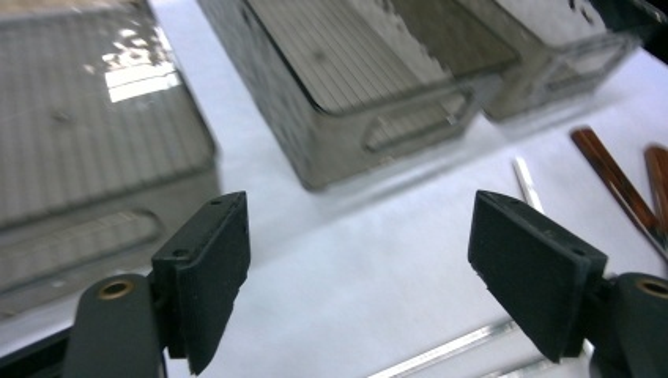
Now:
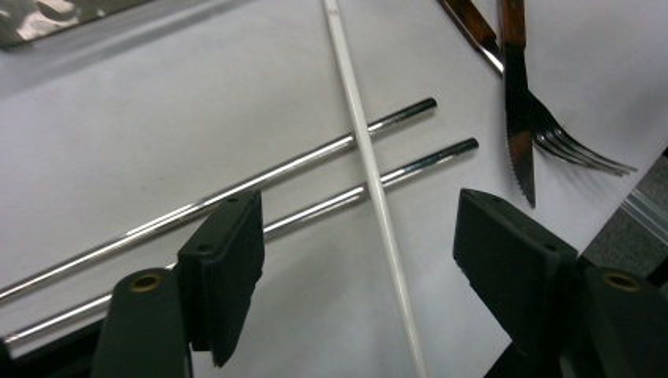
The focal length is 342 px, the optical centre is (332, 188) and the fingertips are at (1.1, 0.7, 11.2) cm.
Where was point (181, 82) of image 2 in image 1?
[427, 232]
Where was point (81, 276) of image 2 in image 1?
out of view
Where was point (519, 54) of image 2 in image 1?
out of view
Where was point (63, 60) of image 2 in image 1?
[346, 202]
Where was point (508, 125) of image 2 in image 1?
out of view
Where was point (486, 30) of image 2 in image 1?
[649, 215]
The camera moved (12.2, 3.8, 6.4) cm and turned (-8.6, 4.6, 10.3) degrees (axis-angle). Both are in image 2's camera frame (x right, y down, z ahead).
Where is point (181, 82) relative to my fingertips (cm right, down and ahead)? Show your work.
In image 1: (427, 232)
Lens distortion: small
With the camera's turn undone = (427, 232) rotated by (8.6, -4.6, -10.3) degrees = (399, 166)
Shift in x = 399 - 181 = 218 px
Pixels from centre = 399 - 332 = 67 px
Depth = (focal length · move right - pixels from centre · move ahead) / shift = (342 · 12.2 - 67 · 6.4) / 218 = (4172.4 - 428.8) / 218 = 3743.6 / 218 = 17.2 cm
Right of the camera = (x - centre x) · depth / focal length = (181 - 332) · 17.2 / 342 = -7.6 cm
Down from the camera = (y - centre y) · depth / focal length = (82 - 188) · 17.2 / 342 = -5.3 cm
From the fingertips = (right, down, depth) - fingertips = (-7.6, -5.3, 17.2) - (1.1, 0.7, 11.2) = (-8.7, -6.0, 6.0) cm
Would closing now pinch that exact spot? no
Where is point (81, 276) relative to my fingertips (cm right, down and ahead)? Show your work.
In image 1: out of view, so can't triangulate
Depth ≈ 12.6 cm
Right of the camera ≈ -9.4 cm
Down from the camera ≈ 3.3 cm
From the fingertips = (right, down, depth) - fingertips = (-9.4, 3.3, 12.6) - (1.1, 0.7, 11.2) = (-10.5, 2.6, 1.4) cm
Would closing now pinch that exact spot? no
